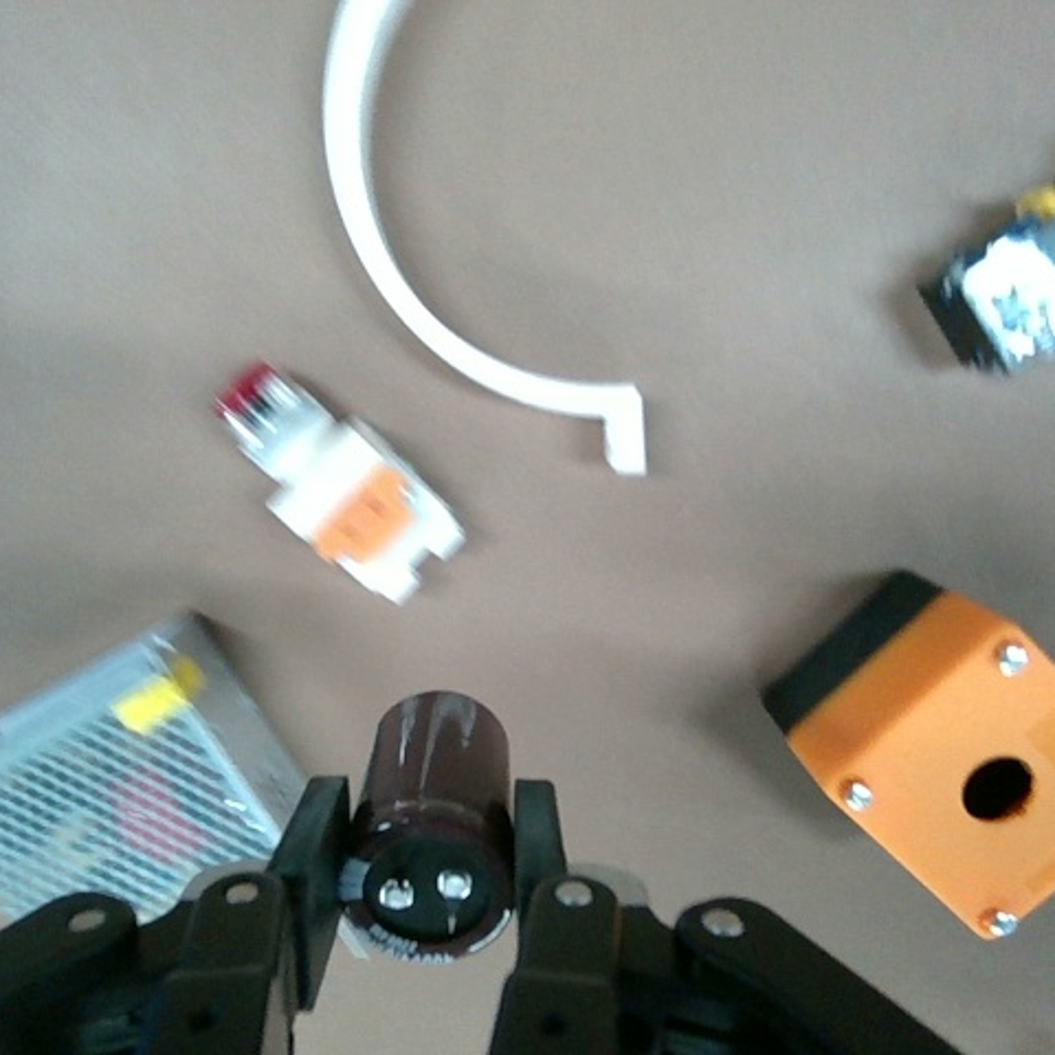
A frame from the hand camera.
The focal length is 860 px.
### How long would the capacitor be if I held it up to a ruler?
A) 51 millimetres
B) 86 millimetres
A)

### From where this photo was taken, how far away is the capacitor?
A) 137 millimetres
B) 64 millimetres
A)

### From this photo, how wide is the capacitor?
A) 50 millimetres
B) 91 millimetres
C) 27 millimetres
C)

